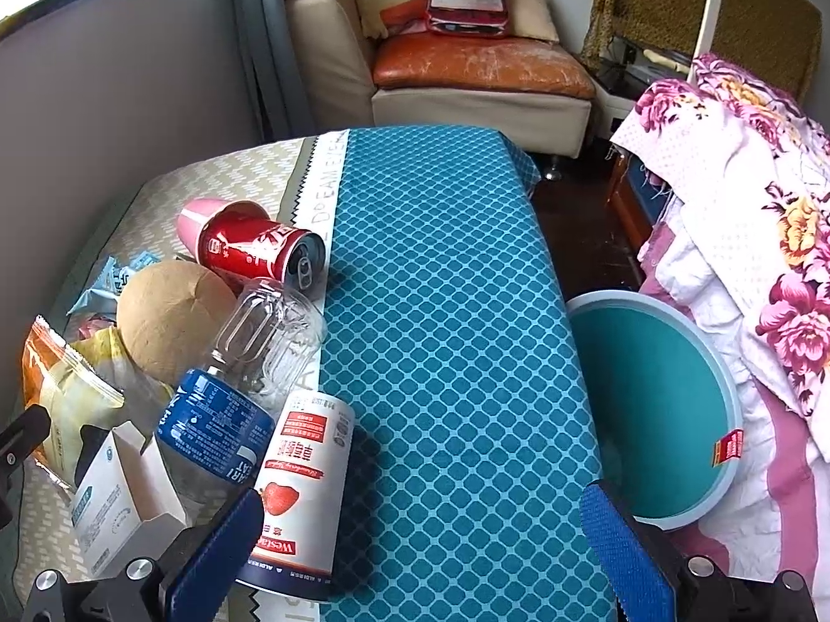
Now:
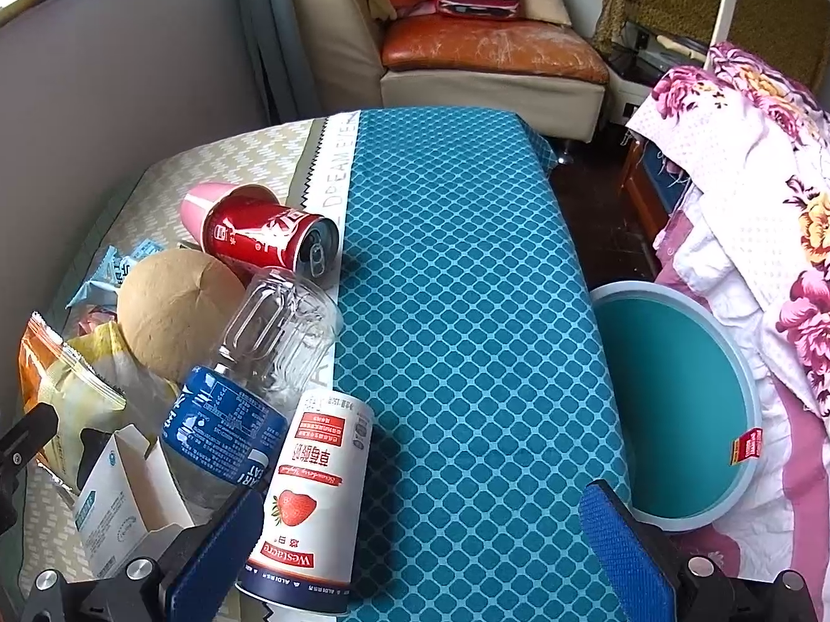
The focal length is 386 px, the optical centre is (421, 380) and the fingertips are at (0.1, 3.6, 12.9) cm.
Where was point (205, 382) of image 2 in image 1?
[198, 383]
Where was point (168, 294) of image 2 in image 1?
[165, 302]
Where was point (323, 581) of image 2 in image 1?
[305, 568]
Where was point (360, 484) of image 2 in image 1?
[341, 479]
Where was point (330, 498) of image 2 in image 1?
[312, 490]
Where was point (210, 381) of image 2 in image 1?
[203, 381]
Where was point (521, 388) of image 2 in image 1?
[497, 391]
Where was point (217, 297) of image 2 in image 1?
[210, 305]
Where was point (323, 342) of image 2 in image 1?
[309, 349]
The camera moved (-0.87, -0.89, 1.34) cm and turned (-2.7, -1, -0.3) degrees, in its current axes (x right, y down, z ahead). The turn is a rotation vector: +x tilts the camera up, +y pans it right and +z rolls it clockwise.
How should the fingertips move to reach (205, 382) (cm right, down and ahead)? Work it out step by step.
Same point in image 1: (198, 383)
Lens distortion: noticeable, but triangulation still works here
Corrected for the turn = (198, 383) rotated by (2.7, 1, 0.3) degrees = (207, 364)
Parallax in y = 364 - 382 = -18 px
Pixels from centre = 364 - 380 = -16 px
Depth = (focal length × move down - pixels from centre × move ahead) / parallax = (386 × (-0.89) - (-16) × 1.34) / (-18) = (-343.54 - (-21.44)) / (-18) = -322.1 / (-18) = 17.9 cm
Right of the camera ≈ -11.3 cm
Down from the camera ≈ 0.1 cm
Offset = (right, down, depth) - fingertips = (-11.3, 0.1, 17.9) - (0.1, 3.6, 12.9) = (-11.4, -3.5, 5.0) cm
Would the fingertips close on that exact spot? no
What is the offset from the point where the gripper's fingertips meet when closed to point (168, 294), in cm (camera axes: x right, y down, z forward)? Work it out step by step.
Same point in image 1: (165, 302)
Lens distortion: noticeable, but triangulation still works here
Corrected for the turn = (165, 302) rotated by (2.7, 1, 0.3) degrees = (172, 283)
Parallax in y = 283 - 294 = -11 px
Pixels from centre = 283 - 380 = -97 px
Depth = (focal length × move down - pixels from centre × move ahead) / parallax = (386 × (-0.89) - (-97) × 1.34) / (-11) = (-343.54 - (-129.98)) / (-11) = -213.56 / (-11) = 19.4 cm
Right of the camera ≈ -15.3 cm
Down from the camera ≈ -5.2 cm
Offset = (right, down, depth) - fingertips = (-15.3, -5.2, 19.4) - (0.1, 3.6, 12.9) = (-15.4, -8.8, 6.5) cm
Would the fingertips close on that exact spot? no
